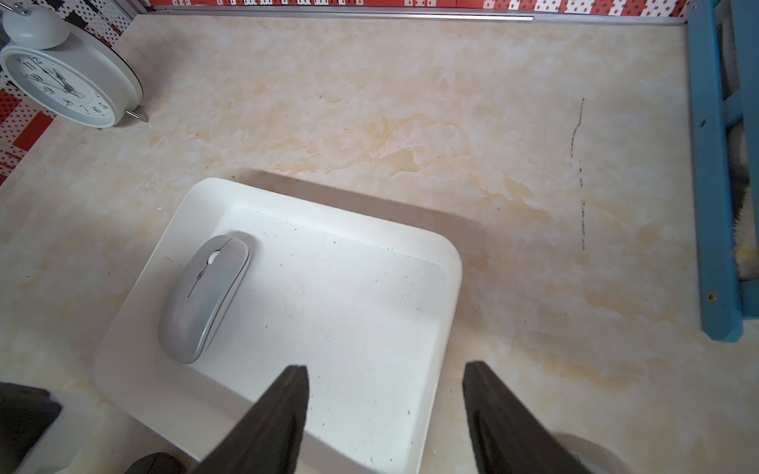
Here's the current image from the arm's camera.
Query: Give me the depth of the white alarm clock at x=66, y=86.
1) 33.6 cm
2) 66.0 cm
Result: 1
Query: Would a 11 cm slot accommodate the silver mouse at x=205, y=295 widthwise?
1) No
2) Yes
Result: 2
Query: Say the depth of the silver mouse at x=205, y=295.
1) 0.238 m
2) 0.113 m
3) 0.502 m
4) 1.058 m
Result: 1
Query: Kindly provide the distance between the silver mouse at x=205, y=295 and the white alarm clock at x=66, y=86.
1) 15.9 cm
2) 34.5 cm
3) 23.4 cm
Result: 2
